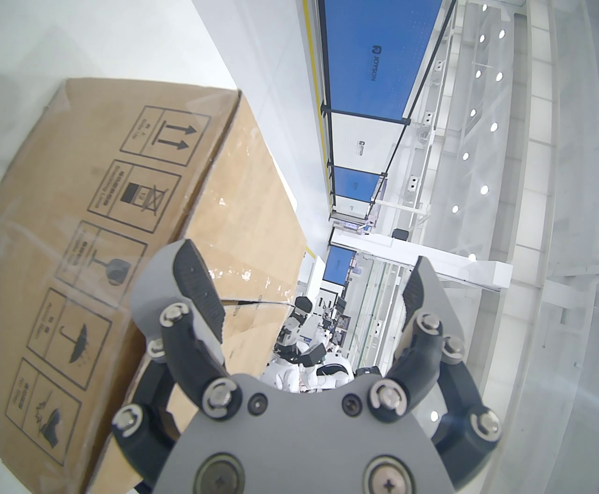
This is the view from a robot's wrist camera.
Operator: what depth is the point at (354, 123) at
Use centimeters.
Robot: 300.6 cm.
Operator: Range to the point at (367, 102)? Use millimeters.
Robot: 2605 mm.
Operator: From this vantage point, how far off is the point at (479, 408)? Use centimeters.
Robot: 6.3 cm.
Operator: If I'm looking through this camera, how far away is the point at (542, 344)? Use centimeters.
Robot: 350.1 cm.
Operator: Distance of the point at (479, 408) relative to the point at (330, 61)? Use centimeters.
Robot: 293.1 cm.
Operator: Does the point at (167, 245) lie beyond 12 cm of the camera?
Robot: No.
